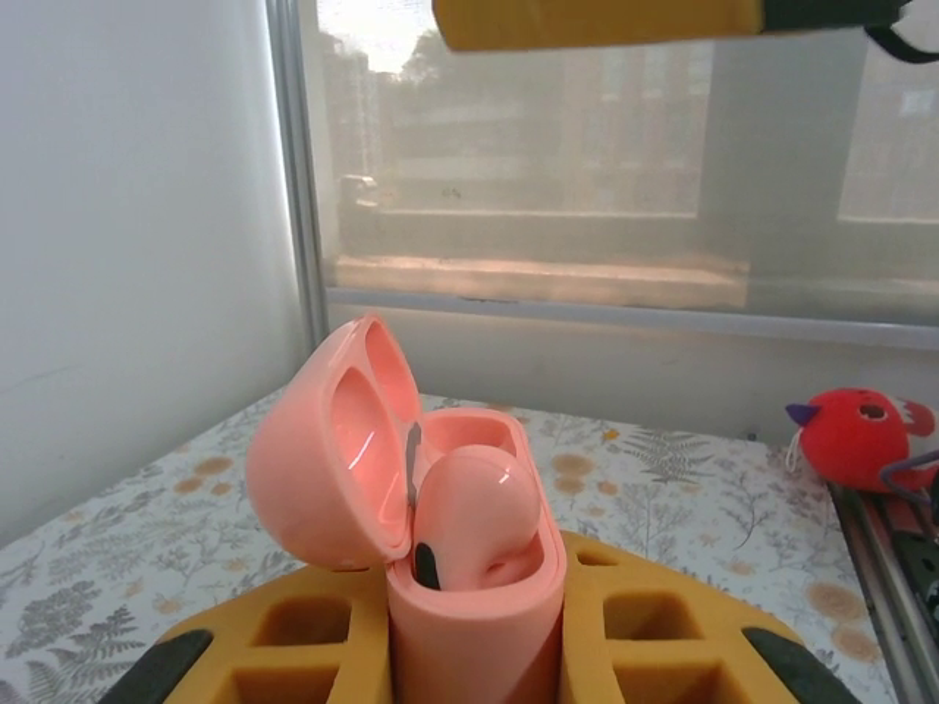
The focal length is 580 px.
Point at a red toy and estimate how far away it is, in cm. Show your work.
Location: (866, 439)
Endpoints: (854, 487), (870, 390)
Span in the image = sqrt((870 - 854)**2 + (487 - 390)**2) = 98 px
Physical span ~ 9.7 cm
Depth = focal length * physical span / span in the image = 580 * 9.7 / 98 = 57.4 cm
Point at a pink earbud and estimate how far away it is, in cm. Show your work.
Location: (477, 514)
Endpoints: (414, 518), (539, 518)
Span in the image = 539 - 414 = 125 px
Physical span ~ 1.7 cm
Depth = focal length * physical span / span in the image = 580 * 1.7 / 125 = 7.9 cm
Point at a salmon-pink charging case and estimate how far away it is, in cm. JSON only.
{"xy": [330, 453], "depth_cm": 6.6}
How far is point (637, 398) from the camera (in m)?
0.812
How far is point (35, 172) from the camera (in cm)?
54.7
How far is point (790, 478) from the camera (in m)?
0.590
